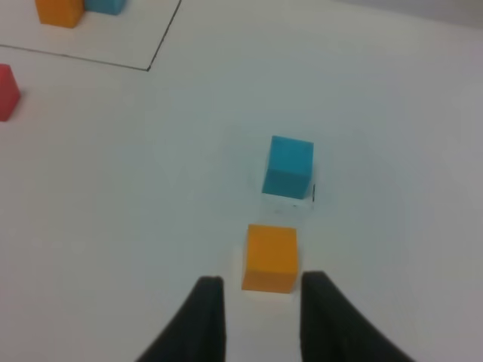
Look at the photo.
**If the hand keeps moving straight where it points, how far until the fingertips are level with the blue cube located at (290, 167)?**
Approx. 11.2 in

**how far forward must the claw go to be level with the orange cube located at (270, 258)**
Approx. 7.9 in

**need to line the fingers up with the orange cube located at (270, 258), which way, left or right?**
Right

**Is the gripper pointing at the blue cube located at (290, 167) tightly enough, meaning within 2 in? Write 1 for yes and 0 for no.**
0

